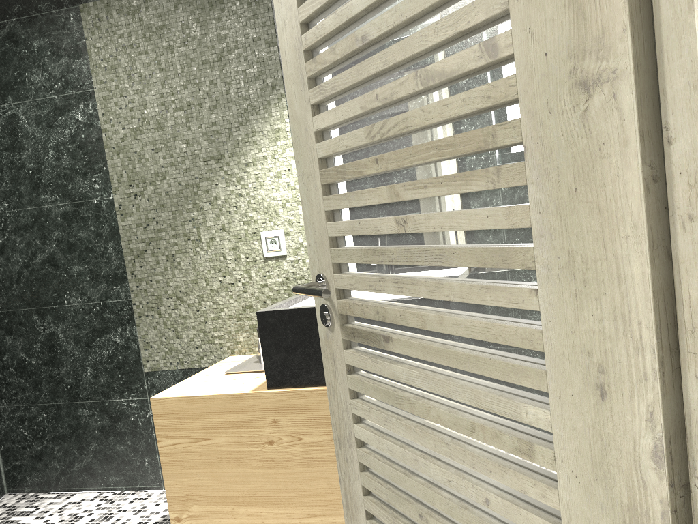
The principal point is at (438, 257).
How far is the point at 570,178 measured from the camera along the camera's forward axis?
84cm

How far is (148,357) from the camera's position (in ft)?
10.6

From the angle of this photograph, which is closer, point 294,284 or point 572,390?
point 572,390

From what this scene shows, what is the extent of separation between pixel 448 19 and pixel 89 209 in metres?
2.89

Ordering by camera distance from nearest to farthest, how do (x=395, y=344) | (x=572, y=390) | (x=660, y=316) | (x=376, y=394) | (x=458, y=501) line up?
(x=660, y=316) < (x=572, y=390) < (x=458, y=501) < (x=395, y=344) < (x=376, y=394)

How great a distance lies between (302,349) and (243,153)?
1.16m

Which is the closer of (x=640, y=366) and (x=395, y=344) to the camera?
(x=640, y=366)

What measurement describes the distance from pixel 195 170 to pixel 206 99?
36 cm

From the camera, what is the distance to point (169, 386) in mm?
3219

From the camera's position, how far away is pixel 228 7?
9.55 ft

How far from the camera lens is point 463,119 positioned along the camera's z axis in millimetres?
1041

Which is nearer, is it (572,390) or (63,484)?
(572,390)

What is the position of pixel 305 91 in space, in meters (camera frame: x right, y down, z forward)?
(-0.33, -0.41, 1.48)

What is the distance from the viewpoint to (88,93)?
3.11m

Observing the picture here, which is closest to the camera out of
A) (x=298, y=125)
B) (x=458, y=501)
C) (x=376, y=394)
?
(x=458, y=501)

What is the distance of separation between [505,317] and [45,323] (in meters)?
3.26

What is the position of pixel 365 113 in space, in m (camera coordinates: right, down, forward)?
(-0.16, -0.31, 1.29)

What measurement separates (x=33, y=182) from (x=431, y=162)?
3034 mm

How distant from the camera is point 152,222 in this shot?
10.3 feet

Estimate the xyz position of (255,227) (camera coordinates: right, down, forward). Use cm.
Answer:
(-92, -15, 301)

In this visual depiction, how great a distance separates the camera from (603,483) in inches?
34.4

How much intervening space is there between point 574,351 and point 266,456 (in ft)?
6.28

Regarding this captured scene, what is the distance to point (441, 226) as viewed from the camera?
110 centimetres
